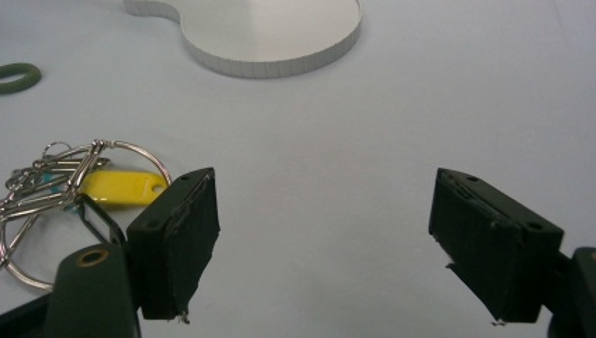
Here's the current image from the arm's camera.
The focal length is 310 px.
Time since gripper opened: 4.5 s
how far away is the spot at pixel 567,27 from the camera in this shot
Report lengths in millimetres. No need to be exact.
Looks like 274 mm.
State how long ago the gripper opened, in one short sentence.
The gripper opened 4.5 seconds ago.
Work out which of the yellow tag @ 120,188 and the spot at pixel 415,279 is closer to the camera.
The spot at pixel 415,279 sits closer.
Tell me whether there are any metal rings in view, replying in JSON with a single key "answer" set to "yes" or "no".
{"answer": "yes"}
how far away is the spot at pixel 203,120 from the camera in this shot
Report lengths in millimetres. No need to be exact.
It's 223 mm away.
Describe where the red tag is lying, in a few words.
The tag is yellow, beside metal rings.
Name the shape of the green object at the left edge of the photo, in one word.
Ring
